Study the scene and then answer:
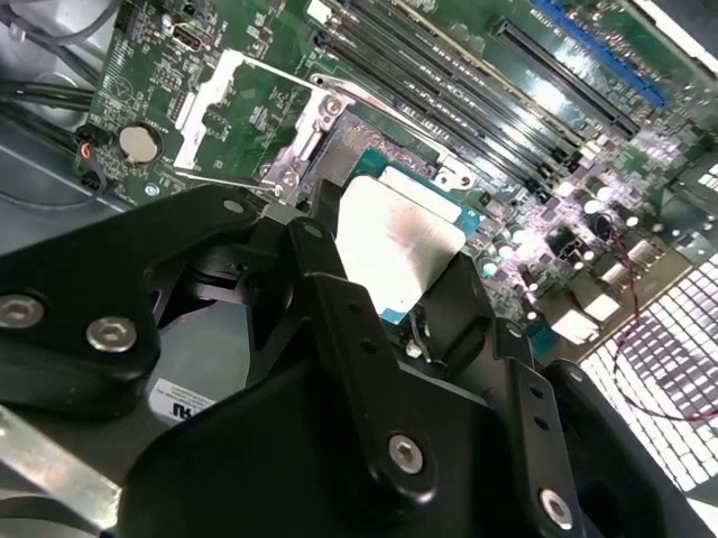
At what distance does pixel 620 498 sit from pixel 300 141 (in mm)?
198

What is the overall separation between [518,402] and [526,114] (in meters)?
0.181

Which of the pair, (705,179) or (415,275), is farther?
(705,179)

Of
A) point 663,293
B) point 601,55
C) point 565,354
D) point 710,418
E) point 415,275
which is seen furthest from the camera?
point 565,354

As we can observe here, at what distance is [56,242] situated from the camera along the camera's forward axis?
0.075m

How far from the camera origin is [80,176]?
0.824ft

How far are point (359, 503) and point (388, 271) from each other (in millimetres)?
100

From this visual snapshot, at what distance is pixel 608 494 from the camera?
0.291ft

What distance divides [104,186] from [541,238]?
0.249m

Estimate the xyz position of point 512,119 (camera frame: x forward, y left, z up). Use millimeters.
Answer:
(227, -79, 75)

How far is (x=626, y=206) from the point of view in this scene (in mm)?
251

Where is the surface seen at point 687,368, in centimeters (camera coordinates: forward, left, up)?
(21.7, -16.3, -5.1)

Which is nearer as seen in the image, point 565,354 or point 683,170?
point 683,170

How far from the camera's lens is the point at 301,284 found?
0.095 metres

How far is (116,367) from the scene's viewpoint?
0.061 metres

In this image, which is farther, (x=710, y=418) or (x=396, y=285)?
(x=710, y=418)

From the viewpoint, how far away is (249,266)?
0.353ft

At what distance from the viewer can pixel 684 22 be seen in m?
0.144

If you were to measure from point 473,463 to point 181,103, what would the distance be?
22.5 centimetres

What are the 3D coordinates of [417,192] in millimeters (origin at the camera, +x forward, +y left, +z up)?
(142, -19, 23)

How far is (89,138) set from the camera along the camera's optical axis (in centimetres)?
22.7

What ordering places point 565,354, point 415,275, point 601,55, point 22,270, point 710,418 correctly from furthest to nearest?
1. point 565,354
2. point 601,55
3. point 710,418
4. point 415,275
5. point 22,270

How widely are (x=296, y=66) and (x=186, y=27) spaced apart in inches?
2.07
